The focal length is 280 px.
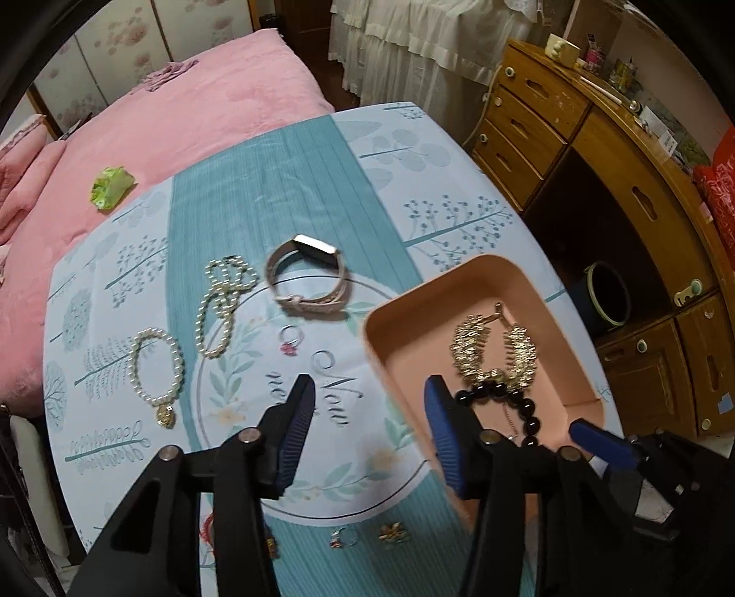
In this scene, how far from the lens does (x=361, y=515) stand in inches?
6.67

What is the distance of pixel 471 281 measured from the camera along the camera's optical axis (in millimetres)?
213

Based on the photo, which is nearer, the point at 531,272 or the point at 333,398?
the point at 333,398

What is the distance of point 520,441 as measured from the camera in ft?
0.603

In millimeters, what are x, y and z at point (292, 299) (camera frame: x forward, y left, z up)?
(209, 56, 9)

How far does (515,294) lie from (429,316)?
0.074 meters

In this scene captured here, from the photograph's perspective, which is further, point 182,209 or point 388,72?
point 388,72

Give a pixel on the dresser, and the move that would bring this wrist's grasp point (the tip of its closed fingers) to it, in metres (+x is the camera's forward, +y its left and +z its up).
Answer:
[574, 138], offset (0.343, -0.539, 0.482)

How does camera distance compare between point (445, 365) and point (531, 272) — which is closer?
point (445, 365)

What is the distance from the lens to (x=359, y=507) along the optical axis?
0.563ft

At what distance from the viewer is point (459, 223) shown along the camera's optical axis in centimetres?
25.6

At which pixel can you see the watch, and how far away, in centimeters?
[308,276], 23.5 centimeters

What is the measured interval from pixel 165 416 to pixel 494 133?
108.9cm

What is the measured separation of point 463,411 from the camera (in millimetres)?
92

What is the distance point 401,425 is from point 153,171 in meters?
0.740

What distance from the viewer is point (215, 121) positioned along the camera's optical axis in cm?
52.9

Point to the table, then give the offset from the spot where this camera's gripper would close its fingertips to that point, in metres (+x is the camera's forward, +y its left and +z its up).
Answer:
[294,184], offset (0.142, 0.076, 0.170)

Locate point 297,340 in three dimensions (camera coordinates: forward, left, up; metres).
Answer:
(0.216, 0.053, -0.022)

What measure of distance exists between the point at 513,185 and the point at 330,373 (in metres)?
0.920

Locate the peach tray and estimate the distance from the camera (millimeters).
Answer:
(464, 276), 202 millimeters

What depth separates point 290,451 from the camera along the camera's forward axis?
0.082m
